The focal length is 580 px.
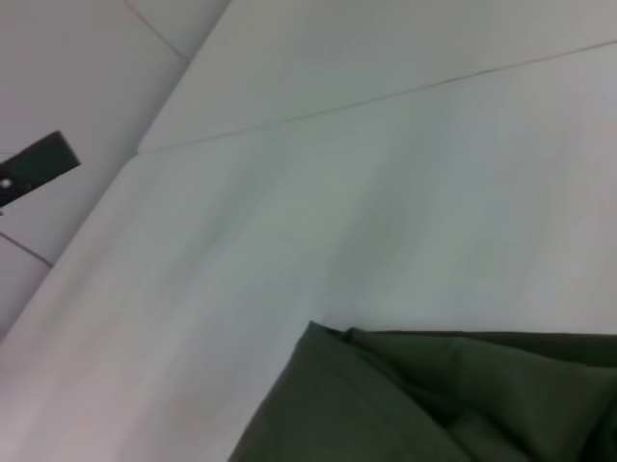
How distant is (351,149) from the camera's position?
0.497 meters

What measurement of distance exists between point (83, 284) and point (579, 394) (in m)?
0.602

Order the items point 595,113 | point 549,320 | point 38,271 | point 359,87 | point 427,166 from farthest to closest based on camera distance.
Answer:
point 38,271 > point 359,87 > point 427,166 > point 595,113 > point 549,320

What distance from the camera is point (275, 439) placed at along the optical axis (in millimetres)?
350

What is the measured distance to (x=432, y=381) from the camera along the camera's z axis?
31.0 cm

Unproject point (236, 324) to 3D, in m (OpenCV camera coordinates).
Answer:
(-0.060, 0.071, 0.457)

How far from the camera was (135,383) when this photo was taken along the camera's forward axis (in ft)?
1.652

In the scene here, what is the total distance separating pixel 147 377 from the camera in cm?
49.8

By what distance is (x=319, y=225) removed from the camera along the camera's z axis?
463mm

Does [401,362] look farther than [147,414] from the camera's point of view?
No

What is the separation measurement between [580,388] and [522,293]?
0.065 meters

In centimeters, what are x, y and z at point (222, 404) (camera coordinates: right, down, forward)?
(-6.5, 12.0, 41.4)

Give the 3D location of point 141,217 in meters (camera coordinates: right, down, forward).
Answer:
(-0.211, -0.022, 0.716)

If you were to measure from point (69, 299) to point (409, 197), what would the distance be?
1.573ft

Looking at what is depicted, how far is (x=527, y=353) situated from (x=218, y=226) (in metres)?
0.358

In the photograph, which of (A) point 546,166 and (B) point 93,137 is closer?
(A) point 546,166

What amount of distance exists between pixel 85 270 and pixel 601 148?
1.988ft

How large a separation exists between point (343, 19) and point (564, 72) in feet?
1.109

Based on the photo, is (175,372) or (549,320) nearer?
(549,320)

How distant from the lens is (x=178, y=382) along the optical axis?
46.3 centimetres

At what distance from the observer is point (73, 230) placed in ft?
2.824

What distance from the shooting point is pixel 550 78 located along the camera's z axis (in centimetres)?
39.1

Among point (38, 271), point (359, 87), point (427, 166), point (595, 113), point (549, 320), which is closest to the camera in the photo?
point (549, 320)
